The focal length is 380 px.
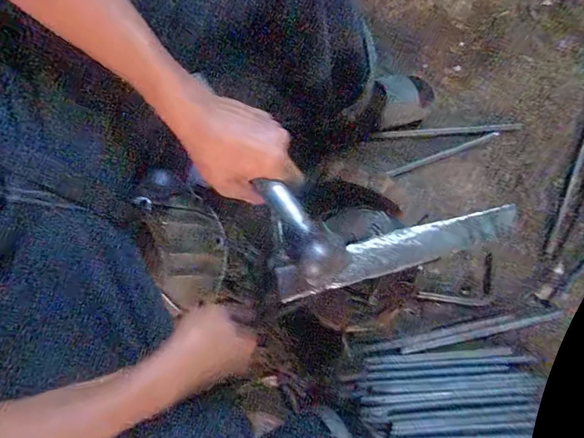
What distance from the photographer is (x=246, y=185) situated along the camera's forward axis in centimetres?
36.6

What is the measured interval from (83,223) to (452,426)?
0.738 m

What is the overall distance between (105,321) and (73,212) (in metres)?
0.099

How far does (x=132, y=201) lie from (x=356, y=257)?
24.9 cm

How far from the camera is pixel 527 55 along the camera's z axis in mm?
874

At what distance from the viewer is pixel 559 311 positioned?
2.511 feet

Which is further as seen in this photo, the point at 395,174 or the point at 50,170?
the point at 395,174

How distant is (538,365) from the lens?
74.7 centimetres

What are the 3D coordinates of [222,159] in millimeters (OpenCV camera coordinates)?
(-65, -55, 356)

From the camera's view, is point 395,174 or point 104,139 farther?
point 395,174

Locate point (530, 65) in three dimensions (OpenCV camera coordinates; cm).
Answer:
(54.6, -35.1, 86.7)

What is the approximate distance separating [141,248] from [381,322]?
546 mm

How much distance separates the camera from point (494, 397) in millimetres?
741

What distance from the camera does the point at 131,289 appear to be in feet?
1.162

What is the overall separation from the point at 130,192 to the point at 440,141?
0.686m

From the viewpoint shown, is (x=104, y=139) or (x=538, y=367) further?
(x=538, y=367)

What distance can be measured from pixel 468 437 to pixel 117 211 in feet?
2.437

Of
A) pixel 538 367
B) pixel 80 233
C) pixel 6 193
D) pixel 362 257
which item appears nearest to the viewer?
pixel 6 193

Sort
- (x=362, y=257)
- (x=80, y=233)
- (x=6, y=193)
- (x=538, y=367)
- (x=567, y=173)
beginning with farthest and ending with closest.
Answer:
(x=567, y=173) > (x=538, y=367) > (x=362, y=257) > (x=80, y=233) > (x=6, y=193)

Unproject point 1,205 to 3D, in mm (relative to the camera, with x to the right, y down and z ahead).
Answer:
(-225, -10, 294)

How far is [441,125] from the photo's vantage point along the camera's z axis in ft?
2.749

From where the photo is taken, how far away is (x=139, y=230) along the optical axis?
368 mm

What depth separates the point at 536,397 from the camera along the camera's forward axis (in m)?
0.735
